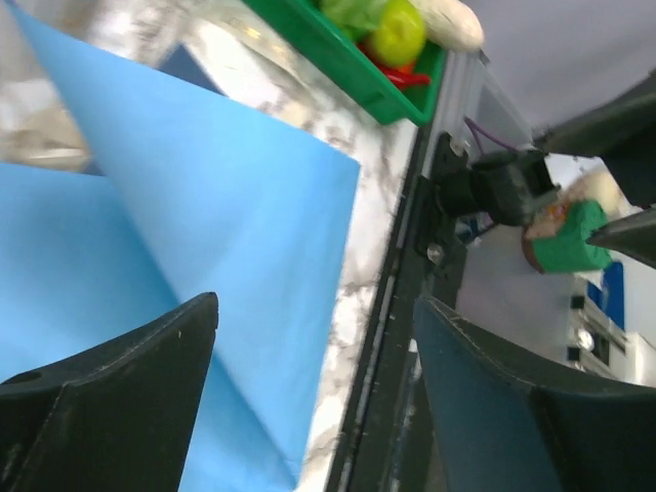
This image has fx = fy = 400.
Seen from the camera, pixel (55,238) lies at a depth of 283 mm.
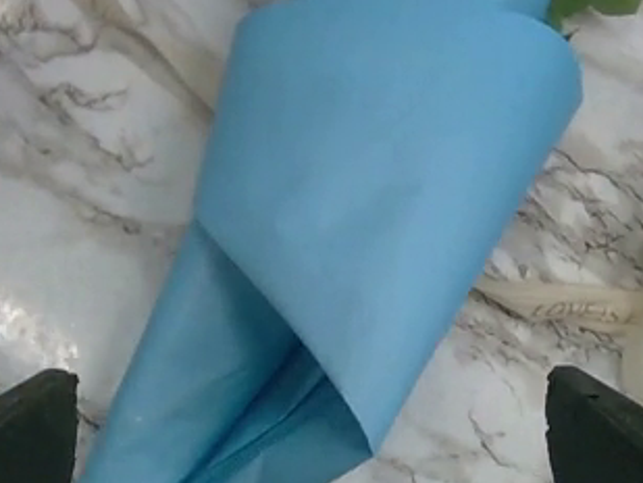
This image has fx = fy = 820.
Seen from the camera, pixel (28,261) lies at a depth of 319 mm.
